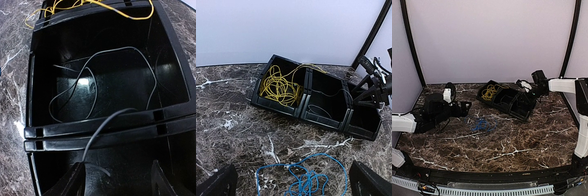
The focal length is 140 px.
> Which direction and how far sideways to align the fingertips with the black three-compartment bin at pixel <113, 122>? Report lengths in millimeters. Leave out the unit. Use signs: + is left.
3
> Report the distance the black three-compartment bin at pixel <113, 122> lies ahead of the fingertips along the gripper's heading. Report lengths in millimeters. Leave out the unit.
14
